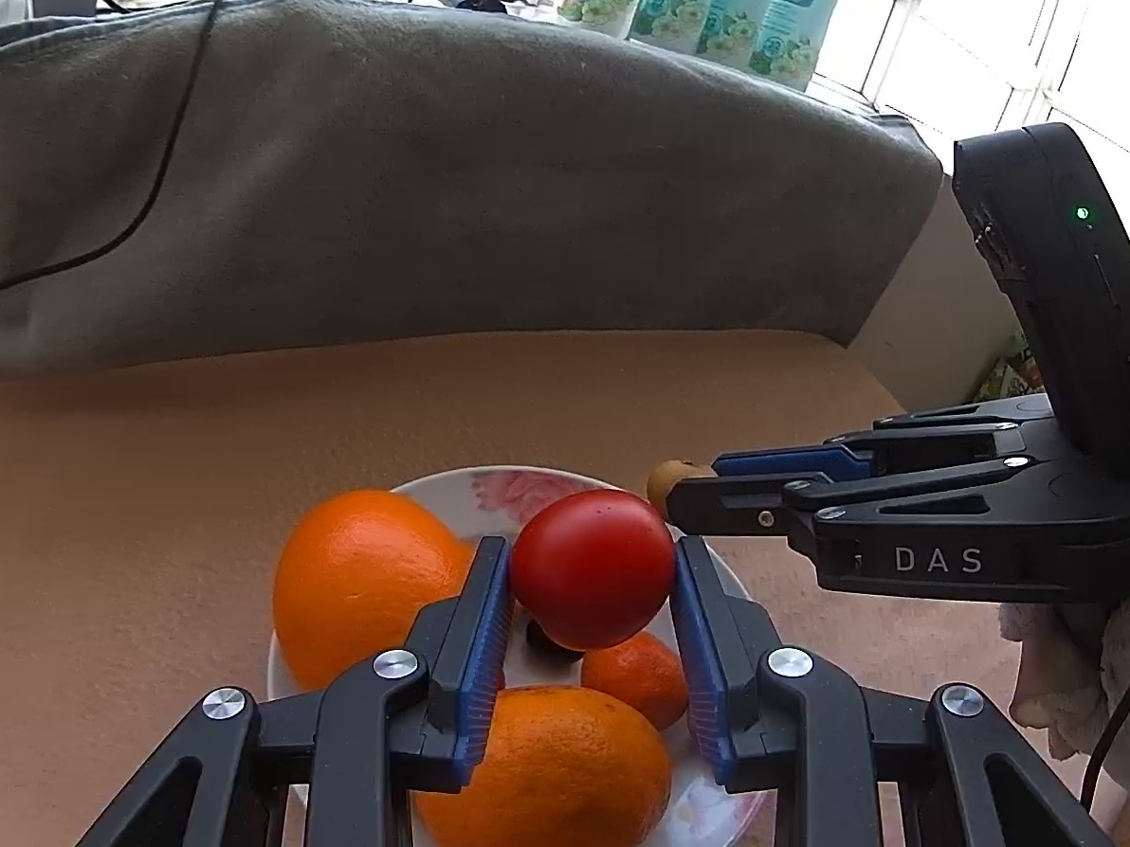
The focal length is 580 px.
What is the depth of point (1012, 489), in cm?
10.5
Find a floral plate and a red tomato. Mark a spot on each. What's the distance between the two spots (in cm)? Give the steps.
Floral plate: at (474, 502), depth ≈ 23.2 cm
Red tomato: at (595, 562), depth ≈ 10.2 cm
Offset in the image plane ≈ 5.0 cm
Depth offset = 23.2 − 10.2 = 13.0 cm
Distance = √(offset in the image plane² + depth offset²) = √(5.0² + 13.0²) = 13.9 cm
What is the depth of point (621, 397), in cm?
33.7
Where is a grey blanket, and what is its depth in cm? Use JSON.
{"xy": [379, 169], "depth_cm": 23.2}
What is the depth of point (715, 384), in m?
0.370
